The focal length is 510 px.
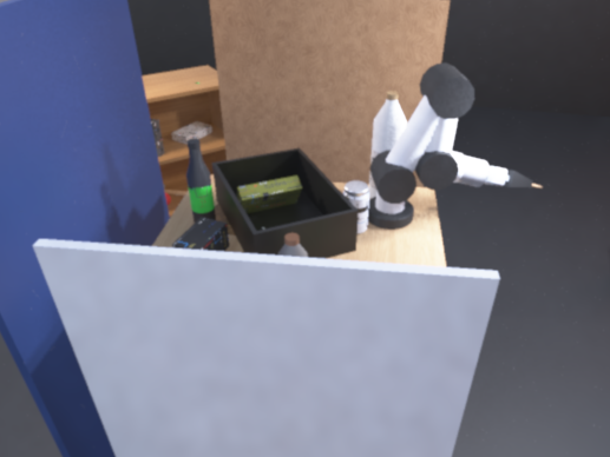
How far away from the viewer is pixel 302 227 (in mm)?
1171

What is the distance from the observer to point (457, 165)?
1.256 metres

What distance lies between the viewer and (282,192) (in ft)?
4.517

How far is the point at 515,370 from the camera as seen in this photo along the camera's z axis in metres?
2.000

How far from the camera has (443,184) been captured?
1.284 m

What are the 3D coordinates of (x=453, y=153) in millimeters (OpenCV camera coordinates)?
(383, -193, 1295)

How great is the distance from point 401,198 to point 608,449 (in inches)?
48.58

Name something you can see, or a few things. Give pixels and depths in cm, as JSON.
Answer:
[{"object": "box", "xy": [269, 194], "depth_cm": 136.4}, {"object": "bottle", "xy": [199, 184], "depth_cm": 130.6}]

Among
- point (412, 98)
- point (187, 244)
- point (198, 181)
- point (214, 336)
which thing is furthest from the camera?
point (412, 98)

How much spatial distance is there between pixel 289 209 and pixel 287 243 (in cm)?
40.1

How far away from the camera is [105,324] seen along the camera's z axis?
3.104 feet

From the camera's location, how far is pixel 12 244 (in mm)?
988

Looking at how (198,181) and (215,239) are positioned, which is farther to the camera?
(198,181)

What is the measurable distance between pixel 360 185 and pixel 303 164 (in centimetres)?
24.2

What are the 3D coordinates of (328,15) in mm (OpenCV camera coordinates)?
(77, -678, 1631)

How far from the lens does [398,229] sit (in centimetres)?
135.5

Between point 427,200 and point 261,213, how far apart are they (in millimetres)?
486

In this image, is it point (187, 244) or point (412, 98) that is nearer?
point (187, 244)
